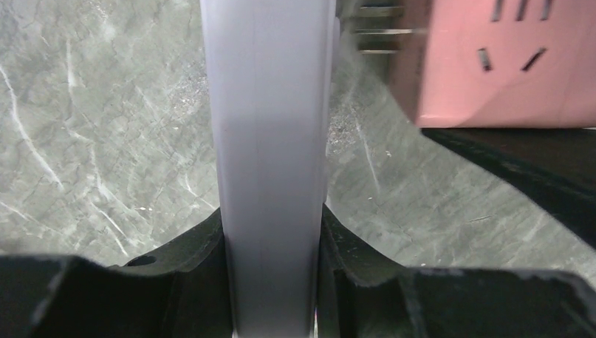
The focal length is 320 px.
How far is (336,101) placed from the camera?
0.162 meters

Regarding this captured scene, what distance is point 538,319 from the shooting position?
31 mm

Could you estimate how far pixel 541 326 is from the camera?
3.1cm

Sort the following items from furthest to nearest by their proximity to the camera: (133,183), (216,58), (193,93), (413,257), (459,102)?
(413,257)
(133,183)
(193,93)
(459,102)
(216,58)

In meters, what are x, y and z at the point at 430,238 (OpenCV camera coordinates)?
(0.085, 0.045, 0.205)

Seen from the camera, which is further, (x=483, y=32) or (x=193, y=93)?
(x=193, y=93)

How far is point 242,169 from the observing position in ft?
0.281

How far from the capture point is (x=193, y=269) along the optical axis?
72 mm

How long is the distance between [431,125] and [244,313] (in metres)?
0.090

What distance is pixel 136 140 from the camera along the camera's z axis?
165mm

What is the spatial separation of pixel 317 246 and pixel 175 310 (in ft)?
0.163

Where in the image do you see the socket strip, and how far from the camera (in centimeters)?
[268, 137], 8.2 centimeters

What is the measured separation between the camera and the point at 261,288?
0.105 metres

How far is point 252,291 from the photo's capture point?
0.105m

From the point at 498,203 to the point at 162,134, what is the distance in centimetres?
19.9

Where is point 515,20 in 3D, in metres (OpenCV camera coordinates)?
(0.058, -0.039, 0.085)

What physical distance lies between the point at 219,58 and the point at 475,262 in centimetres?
21.9

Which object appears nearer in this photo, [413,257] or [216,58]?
[216,58]
